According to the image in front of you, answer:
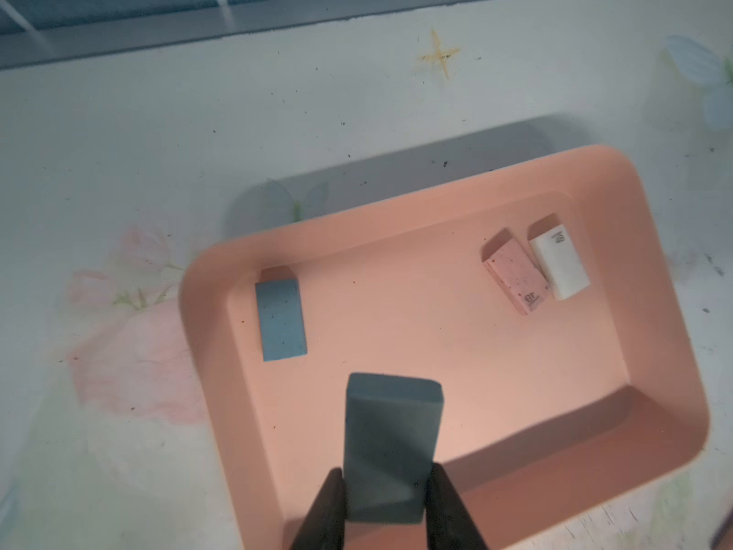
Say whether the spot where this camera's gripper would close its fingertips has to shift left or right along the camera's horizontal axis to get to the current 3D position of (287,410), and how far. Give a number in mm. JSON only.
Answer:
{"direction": "left", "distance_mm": 54}

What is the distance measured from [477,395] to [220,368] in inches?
6.35

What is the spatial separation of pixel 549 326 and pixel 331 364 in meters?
0.15

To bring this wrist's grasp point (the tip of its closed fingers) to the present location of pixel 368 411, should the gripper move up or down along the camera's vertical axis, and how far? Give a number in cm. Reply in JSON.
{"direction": "up", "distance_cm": 2.4}

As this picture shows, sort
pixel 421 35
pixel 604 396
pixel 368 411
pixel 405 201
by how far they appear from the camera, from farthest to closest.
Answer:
pixel 421 35 → pixel 604 396 → pixel 405 201 → pixel 368 411

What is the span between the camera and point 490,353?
201 mm

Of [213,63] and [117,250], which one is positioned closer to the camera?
[117,250]

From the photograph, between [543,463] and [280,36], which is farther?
[280,36]

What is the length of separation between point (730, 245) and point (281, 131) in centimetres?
35.0

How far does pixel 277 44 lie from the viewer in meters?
0.22

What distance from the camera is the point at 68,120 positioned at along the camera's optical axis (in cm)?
20.3

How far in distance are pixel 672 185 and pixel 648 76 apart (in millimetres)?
83

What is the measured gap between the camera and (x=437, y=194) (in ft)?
0.61

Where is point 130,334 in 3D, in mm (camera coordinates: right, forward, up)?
(-139, 189, -33)

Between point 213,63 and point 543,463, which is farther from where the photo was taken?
point 213,63

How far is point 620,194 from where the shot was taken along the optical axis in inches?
7.73

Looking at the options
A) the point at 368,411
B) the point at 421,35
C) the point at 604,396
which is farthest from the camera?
the point at 421,35

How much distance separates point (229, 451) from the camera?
0.550 ft

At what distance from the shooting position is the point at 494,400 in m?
0.20

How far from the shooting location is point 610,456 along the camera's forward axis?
186 mm

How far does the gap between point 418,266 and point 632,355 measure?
16.5 cm

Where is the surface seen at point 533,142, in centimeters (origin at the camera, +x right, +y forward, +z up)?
(12.3, 22.4, 9.0)

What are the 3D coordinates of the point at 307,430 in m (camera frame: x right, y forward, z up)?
(-0.036, 0.187, -0.090)

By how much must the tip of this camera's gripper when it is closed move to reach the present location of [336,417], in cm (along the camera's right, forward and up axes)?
(-2.5, 9.7, -2.7)

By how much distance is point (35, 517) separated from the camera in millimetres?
173

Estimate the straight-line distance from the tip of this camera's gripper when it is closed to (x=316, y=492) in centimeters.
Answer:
12.0

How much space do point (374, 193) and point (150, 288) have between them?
14.7cm
